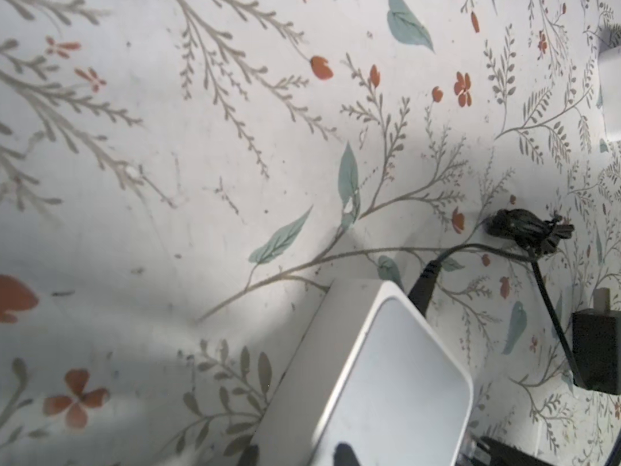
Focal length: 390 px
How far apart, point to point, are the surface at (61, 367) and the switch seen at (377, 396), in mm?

around 84 mm

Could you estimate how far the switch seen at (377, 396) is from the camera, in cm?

around 11.5 cm

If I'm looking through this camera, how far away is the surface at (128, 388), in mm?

around 92 mm

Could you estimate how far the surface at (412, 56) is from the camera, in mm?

around 169 mm

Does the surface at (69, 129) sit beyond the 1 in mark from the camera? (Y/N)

Y

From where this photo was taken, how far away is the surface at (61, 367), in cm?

around 8.3 cm

